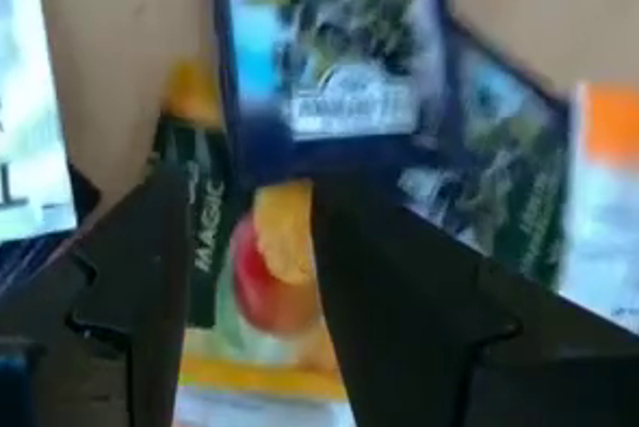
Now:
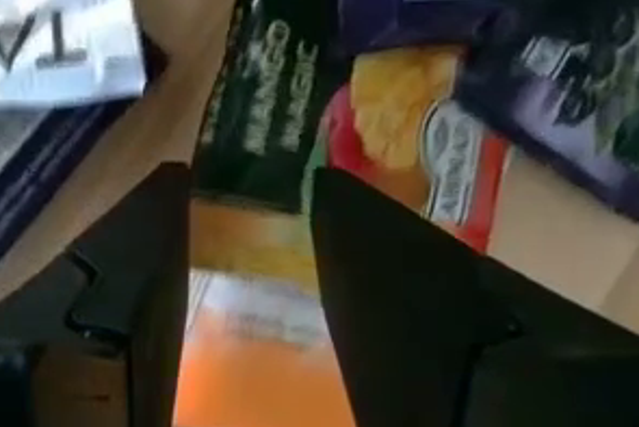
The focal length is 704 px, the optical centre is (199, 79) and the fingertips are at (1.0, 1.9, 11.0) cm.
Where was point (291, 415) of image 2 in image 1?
out of view
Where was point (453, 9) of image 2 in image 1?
[337, 146]
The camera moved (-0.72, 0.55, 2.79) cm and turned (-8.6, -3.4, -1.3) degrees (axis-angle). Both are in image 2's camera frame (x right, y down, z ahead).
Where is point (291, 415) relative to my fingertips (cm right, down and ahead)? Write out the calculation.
Match in image 1: out of view, so can't triangulate
Depth ≈ 14.5 cm
Right of the camera = (x - centre x) * depth / focal length = (291 - 199) * 14.5 / 704 = 1.9 cm
Down from the camera = (y - centre y) * depth / focal length = (415 - 79) * 14.5 / 704 = 6.9 cm
Offset = (right, down, depth) - fingertips = (1.9, 6.9, 14.5) - (1.0, 1.9, 11.0) = (0.9, 5.0, 3.5) cm
If I closed now, would that point be between the fingertips? no
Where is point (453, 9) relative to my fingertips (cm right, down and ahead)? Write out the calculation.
Match in image 1: (337, 146)
Lens distortion: small
Without the rotation = (337, 146) rotated by (8.6, 3.4, 1.3) degrees = (380, 44)
Disparity in x = 380 - 453 = -73 px
Pixels from centre = 380 - 199 = 181 px
Depth = (focal length * move right - pixels from centre * move ahead) / disparity = (704 * (-0.72) - 181 * 2.79) / (-73) = (-506.88 - 504.99) / (-73) = -1011.87 / (-73) = 13.9 cm
Right of the camera = (x - centre x) * depth / focal length = (453 - 199) * 13.9 / 704 = 5.0 cm
Down from the camera = (y - centre y) * depth / focal length = (9 - 79) * 13.9 / 704 = -1.4 cm
Offset = (right, down, depth) - fingertips = (5.0, -1.4, 13.9) - (1.0, 1.9, 11.0) = (4.0, -3.3, 2.9) cm
If I closed now, would that point be between the fingertips? no
